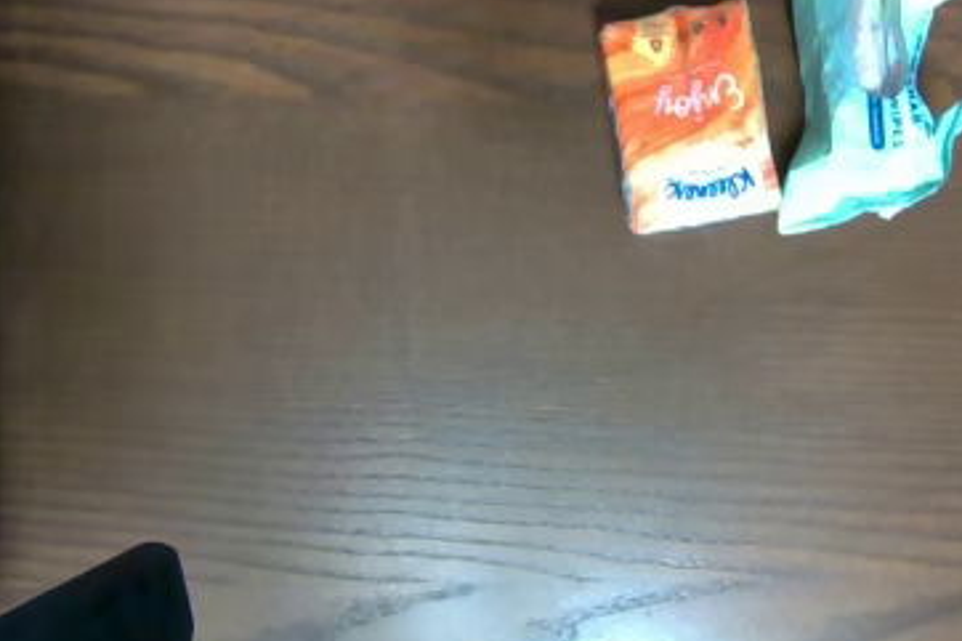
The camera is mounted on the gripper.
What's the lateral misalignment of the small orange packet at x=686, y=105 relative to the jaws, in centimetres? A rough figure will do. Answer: Roughly 3 centimetres to the right.
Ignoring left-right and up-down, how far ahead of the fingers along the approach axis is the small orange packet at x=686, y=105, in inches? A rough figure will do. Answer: Around 9 inches to go.
